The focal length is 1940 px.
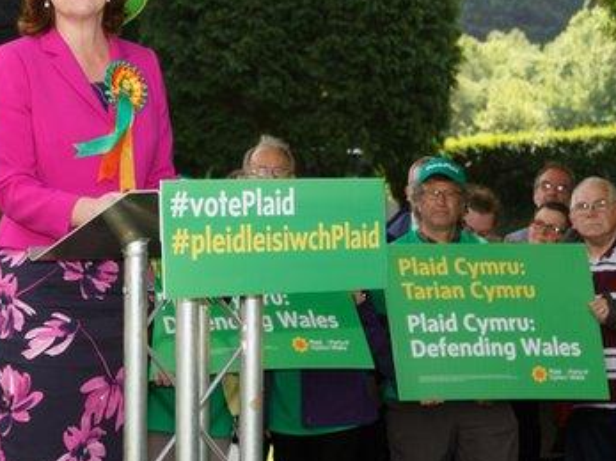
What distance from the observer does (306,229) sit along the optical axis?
15.1 ft

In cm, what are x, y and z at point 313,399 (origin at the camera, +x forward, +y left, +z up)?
(868, -2, -76)

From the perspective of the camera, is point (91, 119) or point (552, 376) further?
point (552, 376)

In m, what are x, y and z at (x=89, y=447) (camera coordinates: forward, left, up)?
(5.00, 0.57, -0.57)

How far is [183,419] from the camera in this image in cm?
460

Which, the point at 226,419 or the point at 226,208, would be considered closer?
the point at 226,208

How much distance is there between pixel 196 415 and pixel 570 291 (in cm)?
487

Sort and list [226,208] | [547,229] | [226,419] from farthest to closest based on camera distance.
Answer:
1. [547,229]
2. [226,419]
3. [226,208]

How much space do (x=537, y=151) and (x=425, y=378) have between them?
3054cm

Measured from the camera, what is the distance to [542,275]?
364 inches

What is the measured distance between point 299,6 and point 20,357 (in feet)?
101

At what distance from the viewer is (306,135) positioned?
3557 cm

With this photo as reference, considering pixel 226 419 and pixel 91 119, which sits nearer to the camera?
pixel 91 119

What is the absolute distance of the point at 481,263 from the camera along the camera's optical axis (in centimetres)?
915

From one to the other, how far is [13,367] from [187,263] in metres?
0.83

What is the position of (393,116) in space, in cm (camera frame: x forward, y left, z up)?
(3576, -155, 209)

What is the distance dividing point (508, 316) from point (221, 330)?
1849 millimetres

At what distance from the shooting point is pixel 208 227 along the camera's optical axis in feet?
14.5

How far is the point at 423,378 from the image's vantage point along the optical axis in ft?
29.1

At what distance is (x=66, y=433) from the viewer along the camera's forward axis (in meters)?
4.96

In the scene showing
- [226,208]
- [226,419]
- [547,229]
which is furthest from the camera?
[547,229]

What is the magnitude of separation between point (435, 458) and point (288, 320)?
1.12 metres

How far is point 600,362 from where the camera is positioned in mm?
9178
